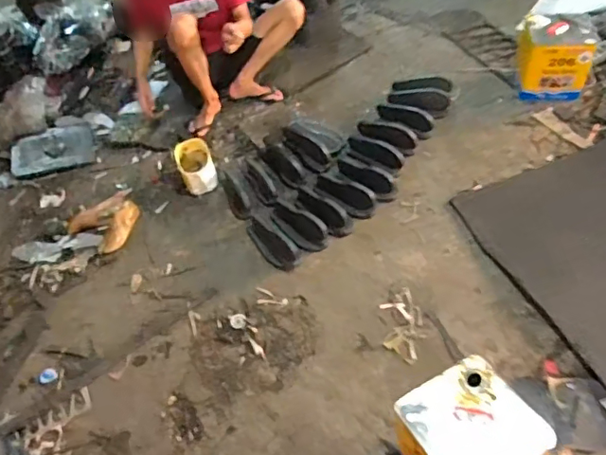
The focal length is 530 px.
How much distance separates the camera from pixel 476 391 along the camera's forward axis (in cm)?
114.4

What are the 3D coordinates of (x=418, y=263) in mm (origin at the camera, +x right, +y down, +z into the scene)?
(369, 114, 1692)

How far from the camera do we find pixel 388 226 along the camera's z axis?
176.8cm

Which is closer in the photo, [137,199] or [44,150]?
[137,199]

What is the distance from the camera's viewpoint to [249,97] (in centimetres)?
236.1

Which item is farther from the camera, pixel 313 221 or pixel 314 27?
pixel 314 27

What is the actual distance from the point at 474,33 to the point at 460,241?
4.360 ft

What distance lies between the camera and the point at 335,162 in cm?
195.8

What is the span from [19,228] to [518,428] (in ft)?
5.879

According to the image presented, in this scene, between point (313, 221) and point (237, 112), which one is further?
point (237, 112)

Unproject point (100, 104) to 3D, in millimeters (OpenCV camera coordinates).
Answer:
(-939, -570, 2449)

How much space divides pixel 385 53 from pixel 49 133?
1.594 m

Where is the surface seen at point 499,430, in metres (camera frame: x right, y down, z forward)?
(0.409, 0.422, 1.098)

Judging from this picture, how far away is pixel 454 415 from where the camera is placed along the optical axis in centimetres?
112.2

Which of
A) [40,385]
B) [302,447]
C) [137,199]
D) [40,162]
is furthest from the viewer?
[40,162]

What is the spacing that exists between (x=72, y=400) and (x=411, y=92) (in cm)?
161.2

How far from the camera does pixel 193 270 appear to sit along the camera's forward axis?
1760 mm

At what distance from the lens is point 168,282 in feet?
5.684

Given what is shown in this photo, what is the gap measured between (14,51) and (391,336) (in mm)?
2140

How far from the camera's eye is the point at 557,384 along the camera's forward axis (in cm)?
136.4

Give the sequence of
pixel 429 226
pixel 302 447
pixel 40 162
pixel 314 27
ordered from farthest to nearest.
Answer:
pixel 314 27 → pixel 40 162 → pixel 429 226 → pixel 302 447

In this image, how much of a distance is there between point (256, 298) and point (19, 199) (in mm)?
1094

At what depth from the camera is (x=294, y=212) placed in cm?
183.4
